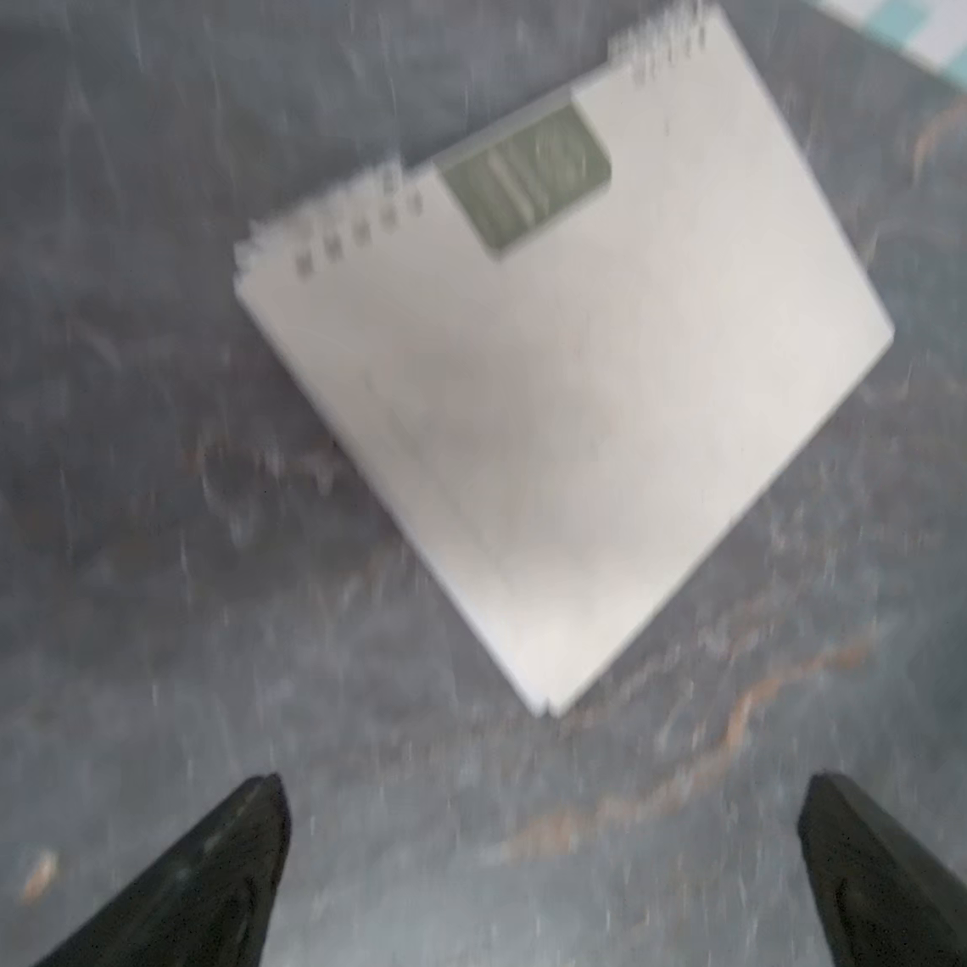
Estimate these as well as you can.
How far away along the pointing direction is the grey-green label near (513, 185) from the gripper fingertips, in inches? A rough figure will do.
Approximately 6 in.
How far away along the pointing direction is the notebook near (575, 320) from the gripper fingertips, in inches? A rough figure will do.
Approximately 5 in.
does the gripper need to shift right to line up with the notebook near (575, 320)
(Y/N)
Y.
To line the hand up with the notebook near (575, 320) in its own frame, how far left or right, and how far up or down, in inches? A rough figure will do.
Right by 1 in / up by 2 in.
